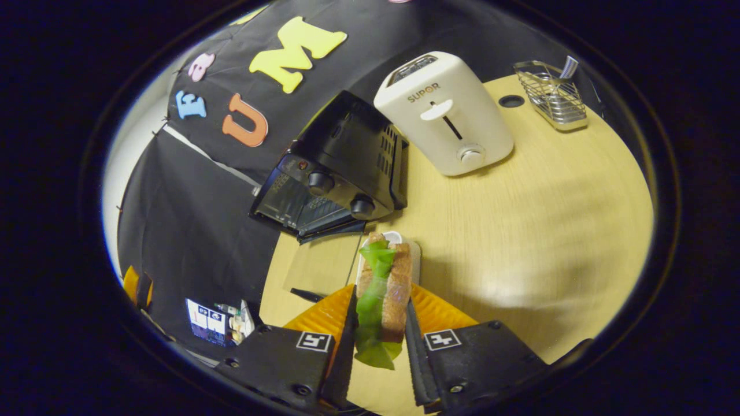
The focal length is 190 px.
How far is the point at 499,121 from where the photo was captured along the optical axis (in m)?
0.151

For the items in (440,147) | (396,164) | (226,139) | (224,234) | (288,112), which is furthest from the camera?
(224,234)

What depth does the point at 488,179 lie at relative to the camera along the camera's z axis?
0.678ft

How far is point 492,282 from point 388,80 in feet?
1.051

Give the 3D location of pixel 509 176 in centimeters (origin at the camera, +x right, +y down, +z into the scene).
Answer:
(17.0, -5.2, 18.4)

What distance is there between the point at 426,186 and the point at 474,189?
8.4 cm

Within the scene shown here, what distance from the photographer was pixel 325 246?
42.5 centimetres

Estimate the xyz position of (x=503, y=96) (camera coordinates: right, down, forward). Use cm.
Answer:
(25.3, -25.9, 22.2)

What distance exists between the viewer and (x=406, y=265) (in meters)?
0.121

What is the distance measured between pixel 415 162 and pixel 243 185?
1162 millimetres

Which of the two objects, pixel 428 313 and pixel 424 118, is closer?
pixel 428 313

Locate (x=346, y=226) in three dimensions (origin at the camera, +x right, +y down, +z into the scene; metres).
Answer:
(-0.052, 0.030, 0.353)

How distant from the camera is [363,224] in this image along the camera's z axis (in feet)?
1.069

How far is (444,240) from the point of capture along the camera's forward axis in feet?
0.712

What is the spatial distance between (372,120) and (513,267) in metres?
0.326

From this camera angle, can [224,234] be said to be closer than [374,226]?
No

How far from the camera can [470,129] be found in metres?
0.164

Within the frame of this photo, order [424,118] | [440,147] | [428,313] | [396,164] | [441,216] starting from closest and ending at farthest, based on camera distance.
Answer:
[428,313] → [424,118] → [440,147] → [441,216] → [396,164]

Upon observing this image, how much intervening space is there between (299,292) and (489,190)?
15.16 inches

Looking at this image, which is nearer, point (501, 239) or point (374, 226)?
point (501, 239)

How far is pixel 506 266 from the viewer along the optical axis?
0.473 ft

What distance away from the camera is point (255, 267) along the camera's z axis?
1064mm

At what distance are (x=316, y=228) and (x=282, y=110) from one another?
583 millimetres
